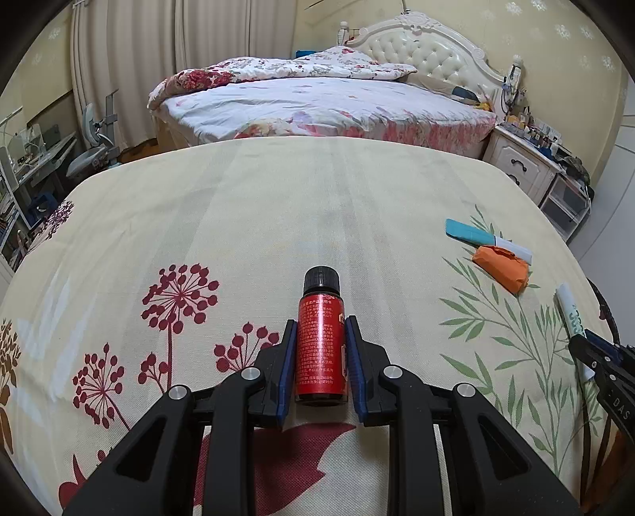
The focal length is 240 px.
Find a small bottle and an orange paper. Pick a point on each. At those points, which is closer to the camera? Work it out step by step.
Small bottle: at (320, 359), depth ~ 9.4 cm
Orange paper: at (499, 262), depth ~ 15.7 cm
Depths: 9.4 < 15.7
Closer to the camera: small bottle
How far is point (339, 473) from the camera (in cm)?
8.0
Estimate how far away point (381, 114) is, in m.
0.514
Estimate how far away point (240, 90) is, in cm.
64.9
